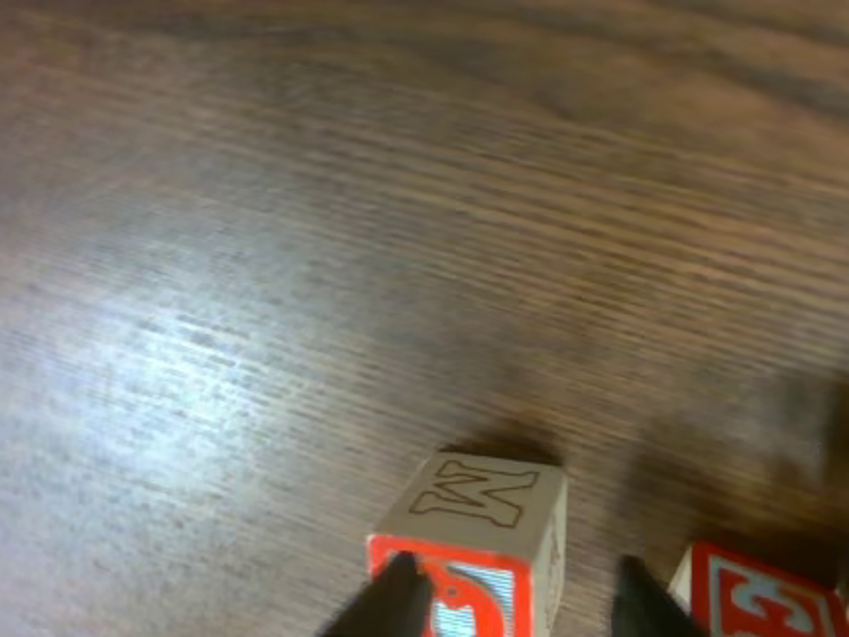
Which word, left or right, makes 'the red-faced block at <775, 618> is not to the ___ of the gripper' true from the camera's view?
Left
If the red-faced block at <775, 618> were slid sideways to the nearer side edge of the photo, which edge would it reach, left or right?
Right
